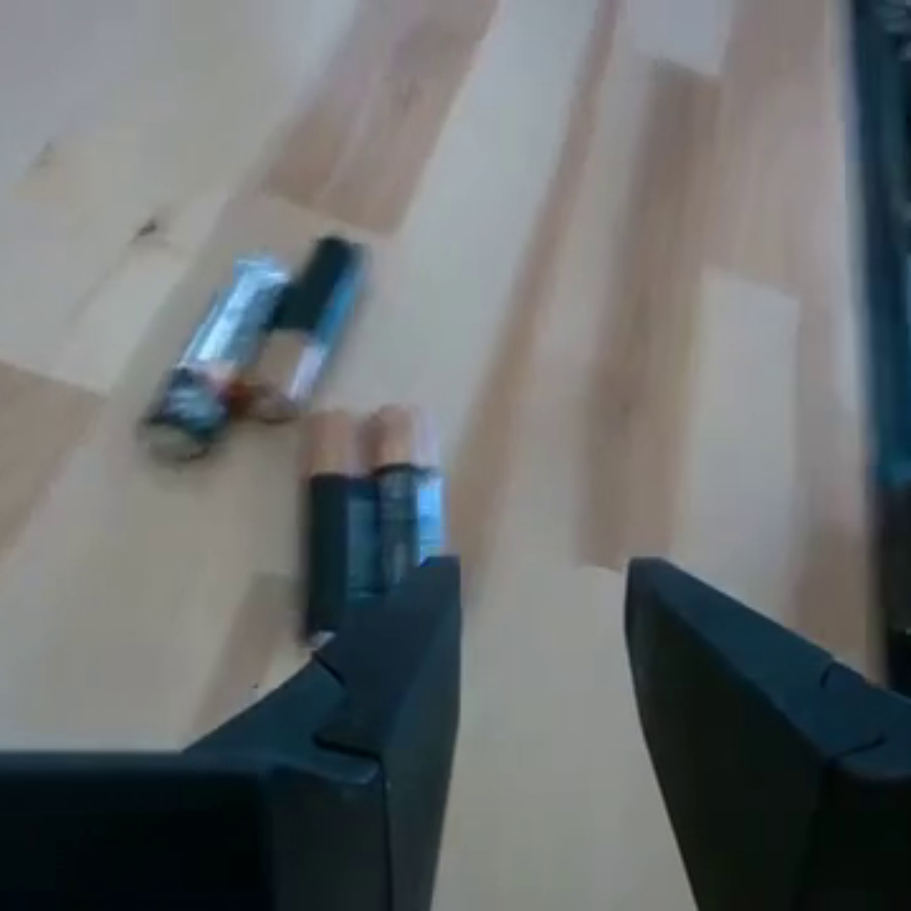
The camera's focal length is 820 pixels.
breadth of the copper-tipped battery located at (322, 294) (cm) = 1.5
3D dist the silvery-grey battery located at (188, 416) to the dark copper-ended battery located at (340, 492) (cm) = 3.4
